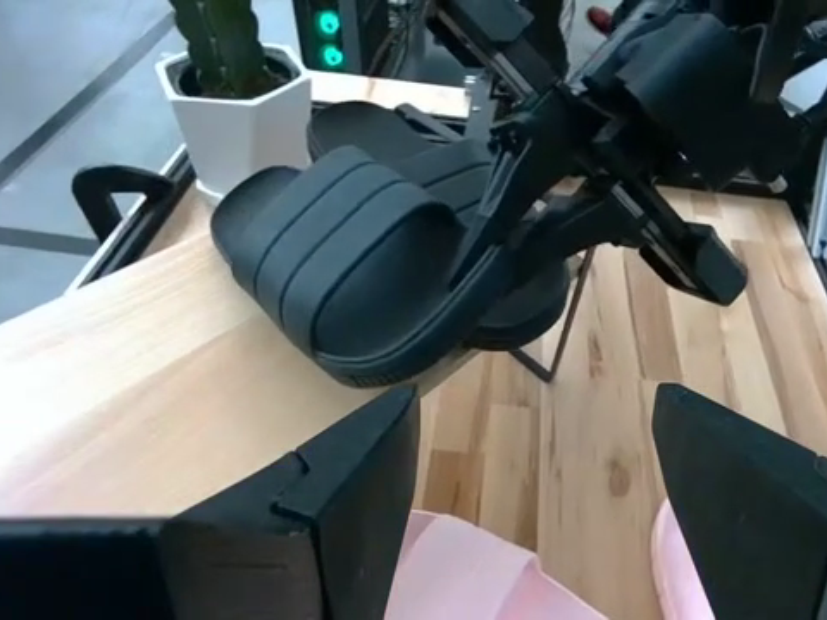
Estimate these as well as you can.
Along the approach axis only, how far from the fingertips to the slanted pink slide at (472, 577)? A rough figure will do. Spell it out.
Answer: Eighteen centimetres
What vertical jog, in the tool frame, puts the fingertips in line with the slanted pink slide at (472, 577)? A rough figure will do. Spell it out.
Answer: Down by twenty-two centimetres
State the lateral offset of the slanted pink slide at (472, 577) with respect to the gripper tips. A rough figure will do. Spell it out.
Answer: Left by three centimetres
